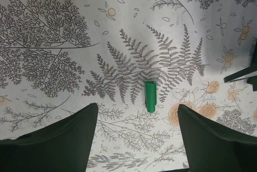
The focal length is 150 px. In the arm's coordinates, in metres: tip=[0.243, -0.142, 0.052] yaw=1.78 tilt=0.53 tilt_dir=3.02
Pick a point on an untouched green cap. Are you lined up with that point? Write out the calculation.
Untouched green cap: at (150, 97)
Spot straight below the gripper: (132, 88)
Gap right in the picture ≈ 0.022 m
Gap up in the picture ≈ -0.009 m
Picture right, in the arm's axes = (cos(yaw), sin(yaw)) = (cos(1.78), sin(1.78)) = (-0.208, 0.978)
Picture up, in the arm's axes = (-sin(yaw), cos(yaw)) = (-0.978, -0.208)
Move = gap right · picture right + gap up · picture up = 0.022 · (-0.208, 0.978) + (-0.009) · (-0.978, -0.208) = (0.004, 0.023) m
Goal = tip + move = (0.243, -0.142) + (0.004, 0.023) = (0.247, -0.119) m
Distance to move = √(0.004² + 0.023²) = 0.023 m
Lined up (within 0.02 m)? 0.023 ≥ 0.02, so no
